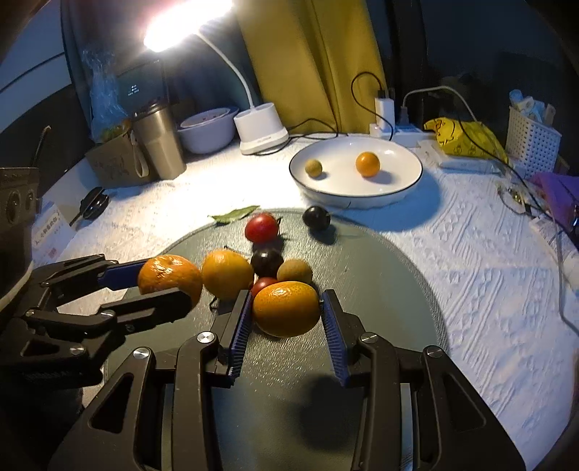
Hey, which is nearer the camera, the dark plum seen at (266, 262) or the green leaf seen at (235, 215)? dark plum
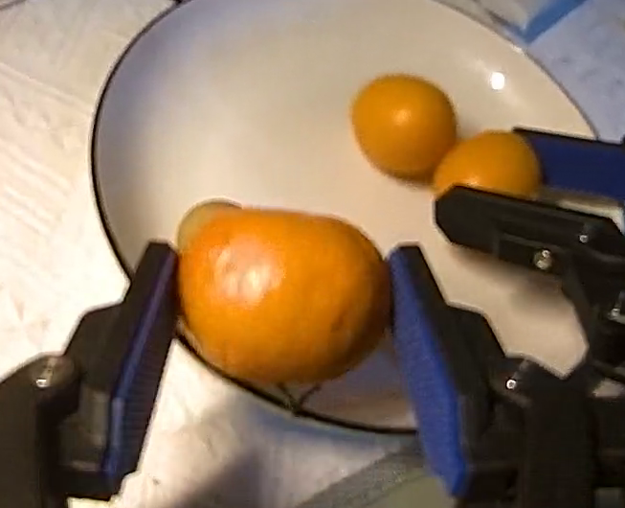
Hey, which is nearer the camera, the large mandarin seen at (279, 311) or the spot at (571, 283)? large mandarin seen at (279, 311)
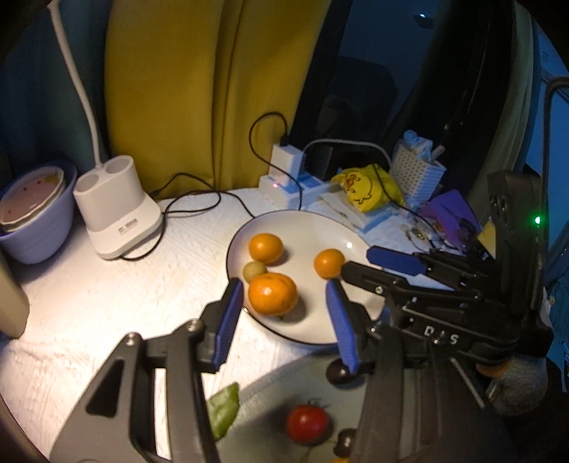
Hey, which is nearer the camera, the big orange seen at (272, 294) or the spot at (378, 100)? big orange seen at (272, 294)
